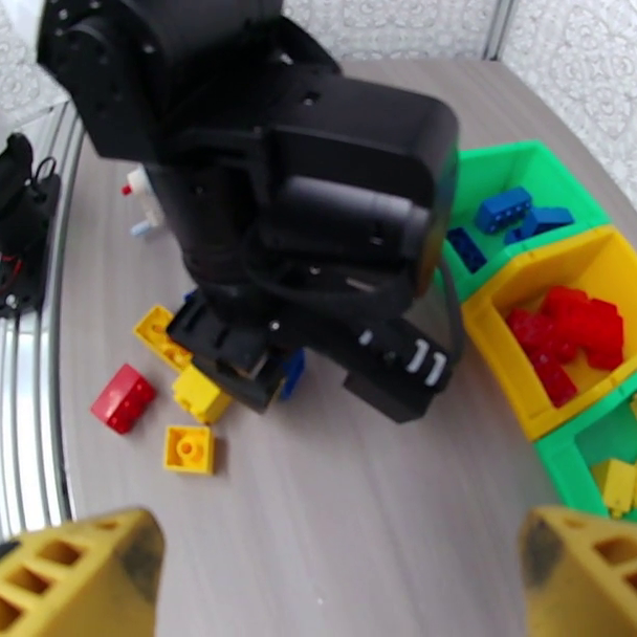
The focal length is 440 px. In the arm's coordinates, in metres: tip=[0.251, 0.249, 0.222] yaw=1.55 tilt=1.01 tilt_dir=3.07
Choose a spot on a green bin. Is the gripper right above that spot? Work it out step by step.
Green bin: at (613, 430)
Where the gripper would land: (329, 552)
Offset right in the picture ≈ 0.251 m
Offset up in the picture ≈ 0.080 m
Picture right, in the arm's axes = (cos(yaw), sin(yaw)) = (cos(1.55), sin(1.55)) = (0.021, 1.000)
Picture up, in the arm's axes = (-sin(yaw), cos(yaw)) = (-1.000, 0.021)
Move = offset right · picture right + offset up · picture up = 0.251 · (0.021, 1.000) + 0.080 · (-1.000, 0.021) = (-0.075, 0.253) m
Goal = tip + move = (0.251, 0.249) + (-0.075, 0.253) = (0.176, 0.502) m
Distance to move = √((-0.075)² + 0.253²) = 0.264 m
Lined up (within 0.02 m)? 0.264 ≥ 0.02, so no
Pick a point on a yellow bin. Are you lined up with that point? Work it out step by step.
Yellow bin: at (519, 284)
Where the gripper would land: (329, 552)
Offset right in the picture ≈ 0.149 m
Offset up in the picture ≈ 0.194 m
Picture right, in the arm's axes = (cos(yaw), sin(yaw)) = (cos(1.55), sin(1.55)) = (0.021, 1.000)
Picture up, in the arm's axes = (-sin(yaw), cos(yaw)) = (-1.000, 0.021)
Move = offset right · picture right + offset up · picture up = 0.149 · (0.021, 1.000) + 0.194 · (-1.000, 0.021) = (-0.191, 0.153) m
Goal = tip + move = (0.251, 0.249) + (-0.191, 0.153) = (0.060, 0.402) m
Distance to move = √((-0.191)² + 0.153²) = 0.245 m
Lined up (within 0.02 m)? 0.245 ≥ 0.02, so no
